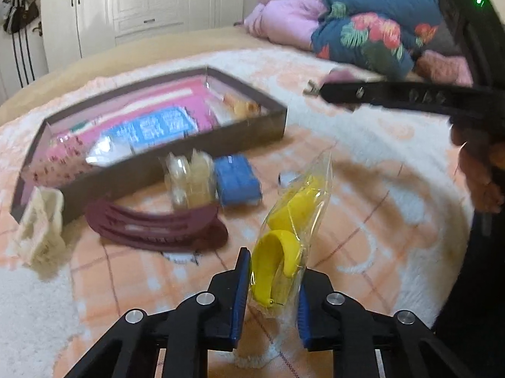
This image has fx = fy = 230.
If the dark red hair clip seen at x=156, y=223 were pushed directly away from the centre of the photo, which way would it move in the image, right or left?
Left

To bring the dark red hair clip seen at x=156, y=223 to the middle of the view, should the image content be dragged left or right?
Right

